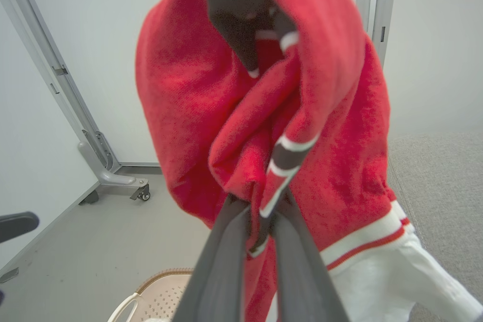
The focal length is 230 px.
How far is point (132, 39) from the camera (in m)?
0.711
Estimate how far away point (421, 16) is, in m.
0.535
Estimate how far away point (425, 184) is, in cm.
32.4
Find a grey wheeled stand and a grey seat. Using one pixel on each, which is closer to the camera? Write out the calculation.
Grey wheeled stand: pixel (108, 177), depth ~ 90.9 cm
Grey seat: pixel (473, 180), depth ~ 30.0 cm
Comparison: 30.0 < 90.9
Closer: grey seat
